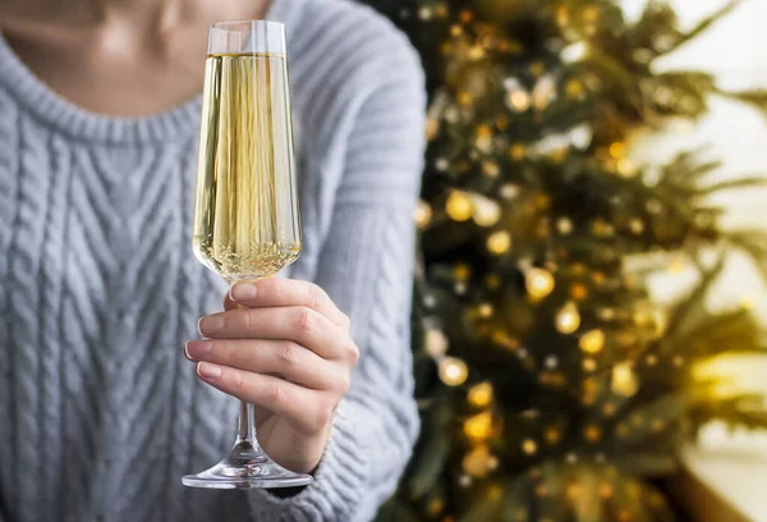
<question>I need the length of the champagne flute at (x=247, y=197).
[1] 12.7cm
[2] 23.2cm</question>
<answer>2</answer>
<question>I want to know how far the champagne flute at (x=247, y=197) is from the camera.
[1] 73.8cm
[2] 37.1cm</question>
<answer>1</answer>
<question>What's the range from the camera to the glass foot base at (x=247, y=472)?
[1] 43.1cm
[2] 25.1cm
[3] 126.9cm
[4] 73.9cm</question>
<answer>4</answer>
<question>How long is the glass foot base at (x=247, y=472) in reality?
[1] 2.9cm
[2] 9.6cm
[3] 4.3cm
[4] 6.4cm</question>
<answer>4</answer>
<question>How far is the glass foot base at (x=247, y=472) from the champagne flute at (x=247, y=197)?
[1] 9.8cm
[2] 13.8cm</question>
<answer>2</answer>
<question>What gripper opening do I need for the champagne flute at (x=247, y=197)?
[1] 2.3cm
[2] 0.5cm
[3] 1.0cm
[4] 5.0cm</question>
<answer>4</answer>
